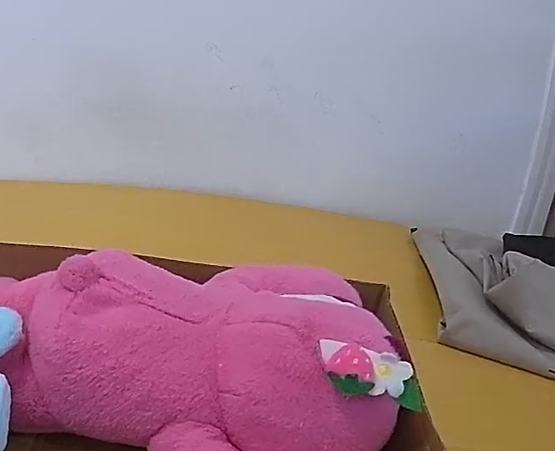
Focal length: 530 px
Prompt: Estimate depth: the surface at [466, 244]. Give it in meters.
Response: 0.809 m, roughly.

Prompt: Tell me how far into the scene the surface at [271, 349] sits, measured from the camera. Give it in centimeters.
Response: It's roughly 31.7 cm from the lens.

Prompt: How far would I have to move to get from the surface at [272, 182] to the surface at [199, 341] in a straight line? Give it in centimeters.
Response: I get 61.3 cm.

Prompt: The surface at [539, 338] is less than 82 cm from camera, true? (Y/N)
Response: Y

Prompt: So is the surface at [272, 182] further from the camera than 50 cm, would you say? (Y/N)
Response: Y

